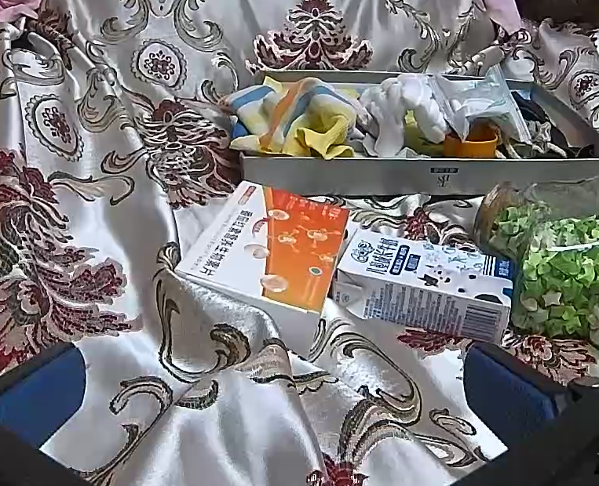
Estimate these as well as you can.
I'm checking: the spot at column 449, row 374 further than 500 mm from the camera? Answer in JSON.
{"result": false}
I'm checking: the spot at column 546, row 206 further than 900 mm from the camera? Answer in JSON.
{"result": false}
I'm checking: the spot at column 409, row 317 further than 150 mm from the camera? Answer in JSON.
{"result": true}
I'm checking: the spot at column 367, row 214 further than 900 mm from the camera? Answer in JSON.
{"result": false}
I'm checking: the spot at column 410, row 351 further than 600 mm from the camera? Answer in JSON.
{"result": false}
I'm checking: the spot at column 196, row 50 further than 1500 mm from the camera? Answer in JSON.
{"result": false}
